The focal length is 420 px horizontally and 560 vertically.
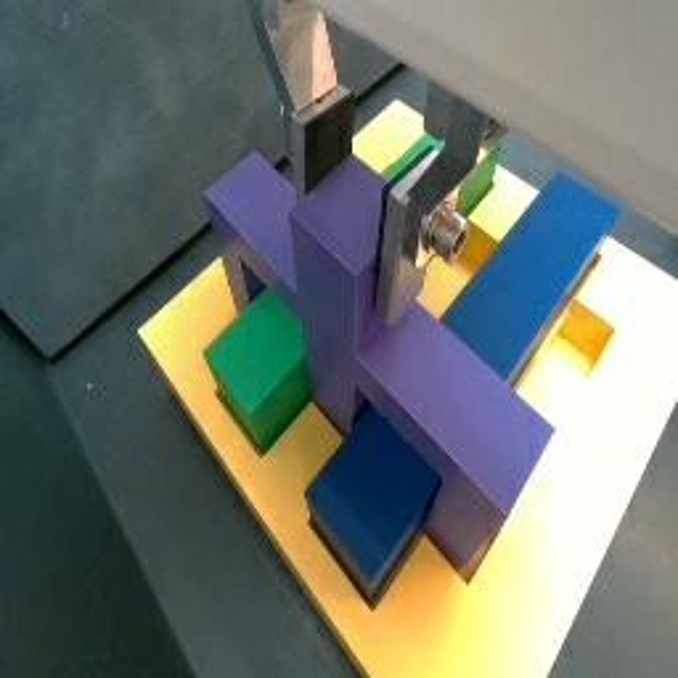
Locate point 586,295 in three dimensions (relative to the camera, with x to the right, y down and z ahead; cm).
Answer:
(14.3, -2.0, 23.0)

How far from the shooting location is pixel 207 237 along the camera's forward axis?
1.136 feet

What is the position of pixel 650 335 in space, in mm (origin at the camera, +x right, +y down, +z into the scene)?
(168, -3, 216)

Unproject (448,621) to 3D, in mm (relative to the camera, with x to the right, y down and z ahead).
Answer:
(47, 84, 165)

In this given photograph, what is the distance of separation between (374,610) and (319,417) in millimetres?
71

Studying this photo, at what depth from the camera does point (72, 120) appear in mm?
293

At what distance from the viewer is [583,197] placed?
0.224m

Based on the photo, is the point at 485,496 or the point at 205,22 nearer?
the point at 485,496

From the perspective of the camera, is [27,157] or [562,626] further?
[27,157]

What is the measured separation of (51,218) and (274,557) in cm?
23.5

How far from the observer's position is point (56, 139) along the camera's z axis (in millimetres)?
289

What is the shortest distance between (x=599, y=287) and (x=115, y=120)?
336 mm

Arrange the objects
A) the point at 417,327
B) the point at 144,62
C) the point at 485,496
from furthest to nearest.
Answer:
the point at 144,62 → the point at 417,327 → the point at 485,496

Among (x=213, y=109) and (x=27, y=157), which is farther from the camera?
(x=213, y=109)

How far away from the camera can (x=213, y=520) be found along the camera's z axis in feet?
0.794

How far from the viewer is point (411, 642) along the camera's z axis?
16.3cm

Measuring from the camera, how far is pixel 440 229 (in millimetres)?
109

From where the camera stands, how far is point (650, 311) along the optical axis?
22.2 centimetres

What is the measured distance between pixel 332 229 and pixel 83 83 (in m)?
0.268

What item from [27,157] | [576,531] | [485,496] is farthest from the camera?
[27,157]

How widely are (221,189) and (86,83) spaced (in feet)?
0.613

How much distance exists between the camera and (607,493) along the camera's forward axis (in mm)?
182

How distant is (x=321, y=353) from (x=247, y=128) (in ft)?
0.779
